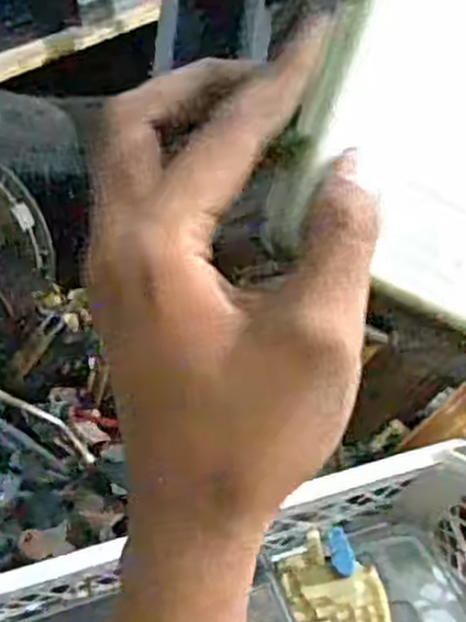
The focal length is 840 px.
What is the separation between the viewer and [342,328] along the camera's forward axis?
0.227m

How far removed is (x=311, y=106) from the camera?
10.22 inches

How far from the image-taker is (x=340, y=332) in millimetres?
227

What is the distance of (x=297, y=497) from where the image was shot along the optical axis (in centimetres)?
65.4

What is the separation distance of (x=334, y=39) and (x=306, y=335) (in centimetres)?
9.1

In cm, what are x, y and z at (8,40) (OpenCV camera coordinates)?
(-20.0, -23.4, 77.8)

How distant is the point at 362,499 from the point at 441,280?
0.443 meters

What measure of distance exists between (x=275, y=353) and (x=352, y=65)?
0.297 feet

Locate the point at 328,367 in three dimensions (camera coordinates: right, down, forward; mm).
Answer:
(25, 16, 227)

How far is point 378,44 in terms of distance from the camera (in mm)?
265

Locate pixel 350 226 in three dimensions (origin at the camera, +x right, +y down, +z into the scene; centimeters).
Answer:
(3.0, -2.1, 23.2)

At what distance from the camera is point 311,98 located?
260 mm

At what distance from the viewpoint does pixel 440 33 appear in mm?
271

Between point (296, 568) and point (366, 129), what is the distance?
1.619 feet

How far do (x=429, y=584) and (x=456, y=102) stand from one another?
0.511 meters

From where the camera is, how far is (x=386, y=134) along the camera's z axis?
26.3 cm

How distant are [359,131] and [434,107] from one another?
2.7 centimetres

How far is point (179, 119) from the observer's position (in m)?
0.272
